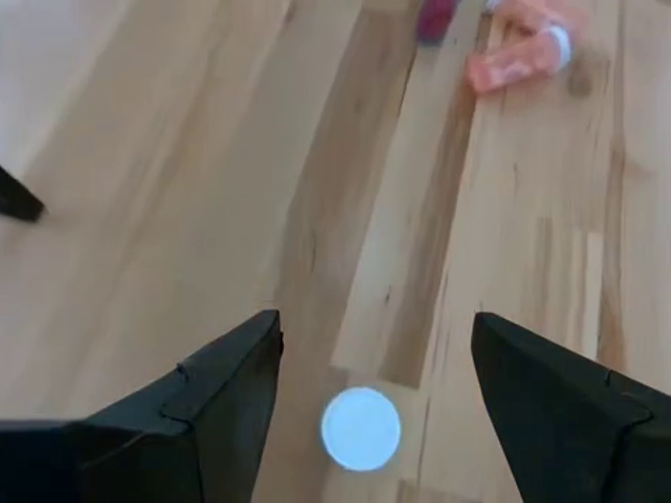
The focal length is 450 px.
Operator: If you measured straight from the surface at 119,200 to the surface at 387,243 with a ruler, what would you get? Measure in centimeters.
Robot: It's about 14.3 cm.
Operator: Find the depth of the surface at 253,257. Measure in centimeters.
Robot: Roughly 23.4 cm.
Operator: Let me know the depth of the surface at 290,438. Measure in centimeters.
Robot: Maybe 20.7 cm.
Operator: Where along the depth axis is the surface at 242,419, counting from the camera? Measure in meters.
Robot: 0.075 m or so.
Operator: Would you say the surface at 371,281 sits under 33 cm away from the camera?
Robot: yep
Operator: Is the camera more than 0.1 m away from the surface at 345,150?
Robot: yep
